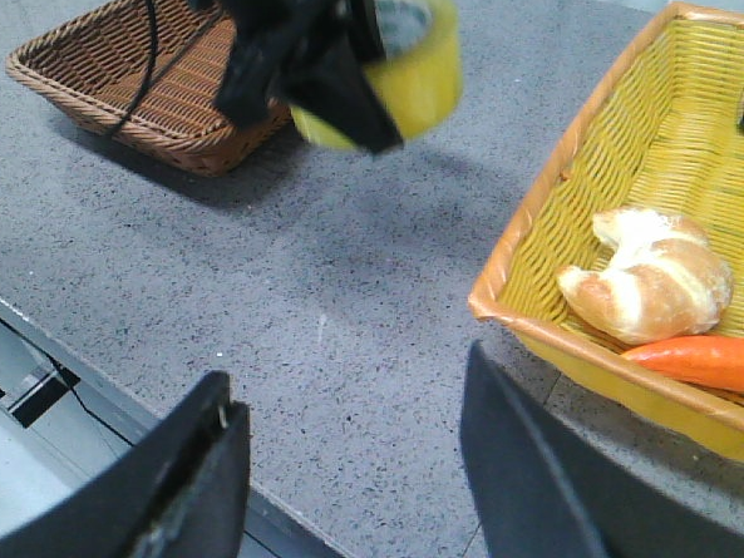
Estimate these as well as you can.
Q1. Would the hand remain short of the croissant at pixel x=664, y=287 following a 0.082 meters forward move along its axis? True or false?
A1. true

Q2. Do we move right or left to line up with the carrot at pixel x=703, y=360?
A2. right

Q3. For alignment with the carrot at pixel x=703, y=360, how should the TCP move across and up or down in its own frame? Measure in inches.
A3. right by 7.1 and down by 3.7

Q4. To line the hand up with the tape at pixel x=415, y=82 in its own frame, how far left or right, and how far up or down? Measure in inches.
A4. right by 1.4 and up by 1.4

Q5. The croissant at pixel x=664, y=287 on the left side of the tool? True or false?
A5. false

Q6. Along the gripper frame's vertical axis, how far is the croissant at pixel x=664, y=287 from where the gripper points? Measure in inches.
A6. down by 2.6

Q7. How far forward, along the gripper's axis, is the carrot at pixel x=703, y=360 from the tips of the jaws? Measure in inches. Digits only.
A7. 7.0

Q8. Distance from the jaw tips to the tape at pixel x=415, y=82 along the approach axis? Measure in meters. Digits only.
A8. 0.242

